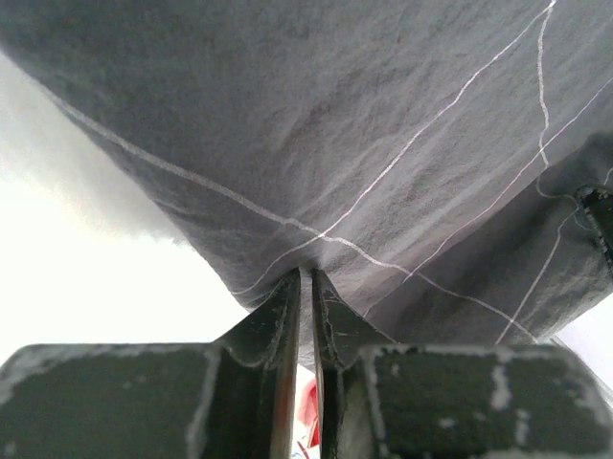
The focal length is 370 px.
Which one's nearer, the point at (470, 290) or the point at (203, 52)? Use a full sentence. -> Between the point at (470, 290) and the point at (203, 52), the one more in the foreground is the point at (203, 52).
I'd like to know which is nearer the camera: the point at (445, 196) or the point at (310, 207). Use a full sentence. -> From the camera's viewpoint, the closer of the point at (445, 196) and the point at (310, 207) is the point at (310, 207).
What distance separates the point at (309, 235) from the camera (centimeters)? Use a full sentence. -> The camera is separated from the point at (309, 235) by 13.4 cm.
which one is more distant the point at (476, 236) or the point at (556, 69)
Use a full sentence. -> From the camera's viewpoint, the farther of the point at (476, 236) and the point at (556, 69) is the point at (476, 236).
